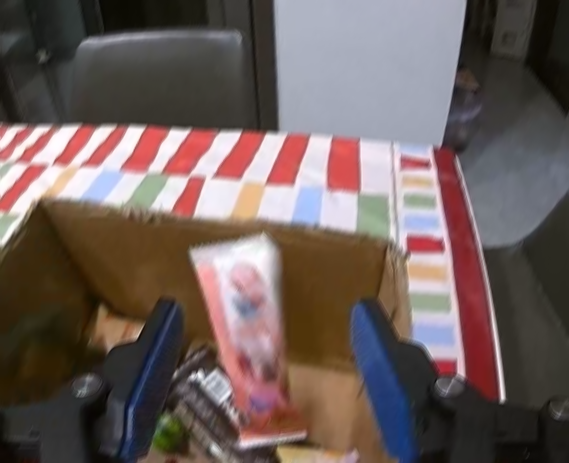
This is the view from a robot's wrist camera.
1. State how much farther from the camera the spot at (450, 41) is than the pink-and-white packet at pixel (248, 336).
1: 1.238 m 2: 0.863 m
2
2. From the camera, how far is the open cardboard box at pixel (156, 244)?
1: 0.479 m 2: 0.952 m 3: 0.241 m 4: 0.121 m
3
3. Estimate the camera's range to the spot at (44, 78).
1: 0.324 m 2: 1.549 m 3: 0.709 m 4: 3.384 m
2
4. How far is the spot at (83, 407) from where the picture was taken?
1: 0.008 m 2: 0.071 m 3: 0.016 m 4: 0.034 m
2
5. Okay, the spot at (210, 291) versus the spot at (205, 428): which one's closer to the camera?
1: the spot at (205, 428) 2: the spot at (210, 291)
2
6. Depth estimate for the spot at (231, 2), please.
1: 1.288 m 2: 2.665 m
1
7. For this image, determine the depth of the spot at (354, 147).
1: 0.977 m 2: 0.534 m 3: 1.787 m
2
